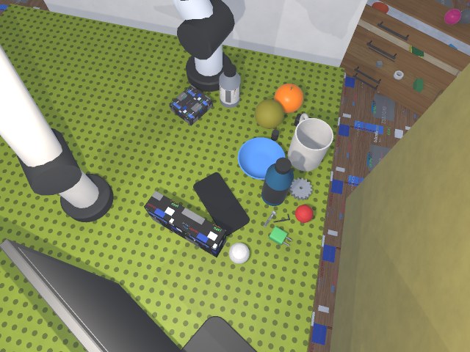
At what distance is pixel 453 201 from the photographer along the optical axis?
0.765m

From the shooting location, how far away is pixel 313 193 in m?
0.765

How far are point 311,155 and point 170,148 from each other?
340mm

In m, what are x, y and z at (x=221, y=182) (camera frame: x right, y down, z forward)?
(-0.031, 0.016, 0.764)

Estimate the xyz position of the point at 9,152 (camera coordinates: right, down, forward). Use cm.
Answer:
(-54.5, -5.8, 79.7)

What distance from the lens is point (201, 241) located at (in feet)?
2.076

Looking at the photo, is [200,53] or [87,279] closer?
[87,279]

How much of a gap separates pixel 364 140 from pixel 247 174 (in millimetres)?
1321

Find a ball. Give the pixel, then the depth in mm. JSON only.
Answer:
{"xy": [269, 114], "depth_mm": 778}

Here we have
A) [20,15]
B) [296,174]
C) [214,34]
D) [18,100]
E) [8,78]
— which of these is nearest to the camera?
[8,78]

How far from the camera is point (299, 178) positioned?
78.1 cm

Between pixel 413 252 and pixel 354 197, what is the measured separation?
2.235ft

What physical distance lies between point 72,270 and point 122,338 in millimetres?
112

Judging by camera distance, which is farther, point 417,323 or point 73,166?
point 417,323

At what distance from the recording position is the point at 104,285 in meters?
0.460

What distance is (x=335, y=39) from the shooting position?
3.326 feet

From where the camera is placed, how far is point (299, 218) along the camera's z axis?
71.2 centimetres

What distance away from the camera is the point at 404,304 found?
880 mm
